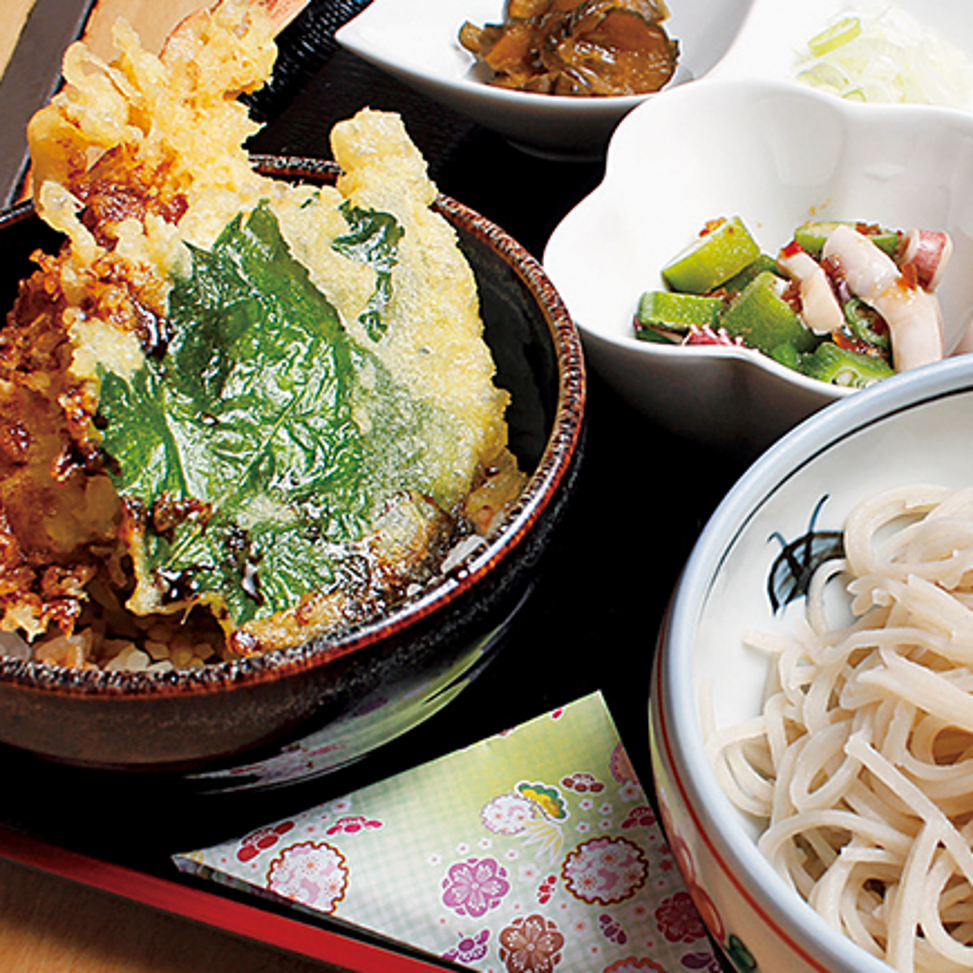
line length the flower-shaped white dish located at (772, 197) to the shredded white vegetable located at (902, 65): 77 millimetres
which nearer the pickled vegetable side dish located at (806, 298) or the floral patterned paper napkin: the floral patterned paper napkin
